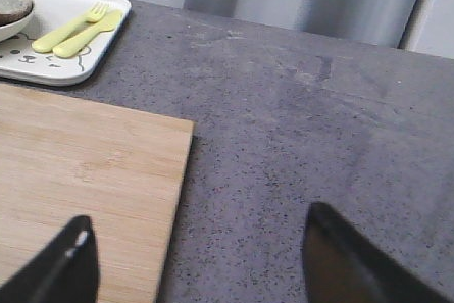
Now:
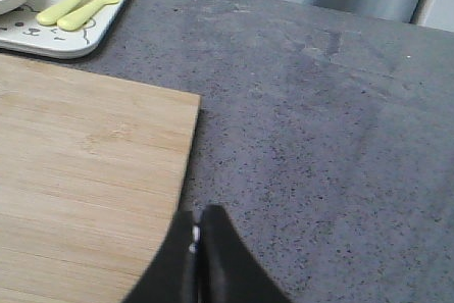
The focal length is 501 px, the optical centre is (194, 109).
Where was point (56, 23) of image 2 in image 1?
[52, 51]
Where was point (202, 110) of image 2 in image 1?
[196, 136]
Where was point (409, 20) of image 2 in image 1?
[398, 46]
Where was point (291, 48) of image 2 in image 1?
[283, 74]
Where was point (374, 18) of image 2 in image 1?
[365, 44]
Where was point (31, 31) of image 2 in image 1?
[26, 58]
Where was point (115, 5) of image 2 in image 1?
[110, 32]
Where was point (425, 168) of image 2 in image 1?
[417, 193]
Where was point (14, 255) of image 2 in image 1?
hidden
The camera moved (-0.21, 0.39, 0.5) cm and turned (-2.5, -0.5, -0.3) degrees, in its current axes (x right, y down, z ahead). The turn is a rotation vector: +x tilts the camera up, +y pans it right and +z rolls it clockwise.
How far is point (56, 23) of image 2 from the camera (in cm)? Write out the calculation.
Match in image 1: (52, 51)
Lens distortion: small
Without the rotation = (52, 51) rotated by (2.5, 0.5, 0.3) degrees = (56, 28)
Shift in y = 28 - 23 = 5 px, too small to triangulate
Estimated depth ≈ 54.2 cm
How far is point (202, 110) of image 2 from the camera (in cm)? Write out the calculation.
Match in image 1: (196, 136)
Lens distortion: small
Without the rotation = (196, 136) rotated by (2.5, 0.5, 0.3) degrees = (200, 114)
Shift in y = 114 - 110 = 4 px, too small to triangulate
Estimated depth ≈ 44.8 cm
